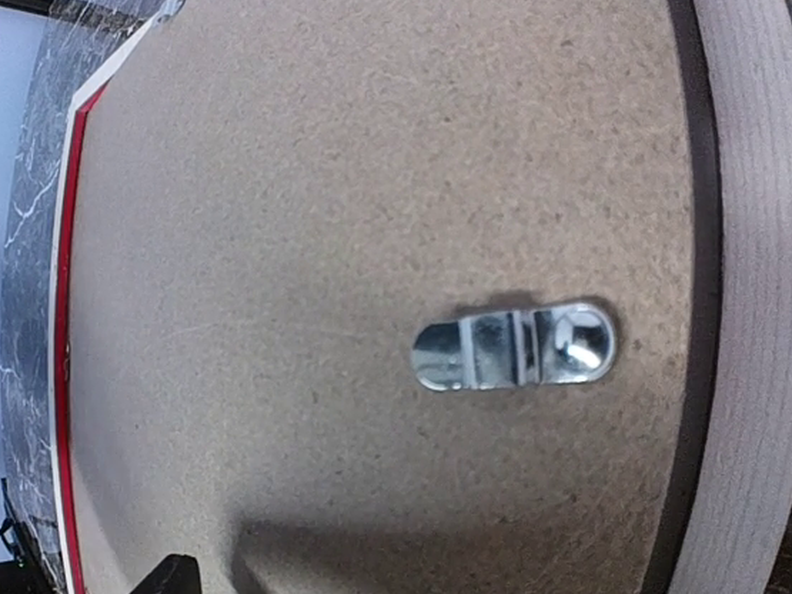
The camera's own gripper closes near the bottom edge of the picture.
Measured from the fingertips, the small metal turn clip at (561, 344) is 0.068 m away.
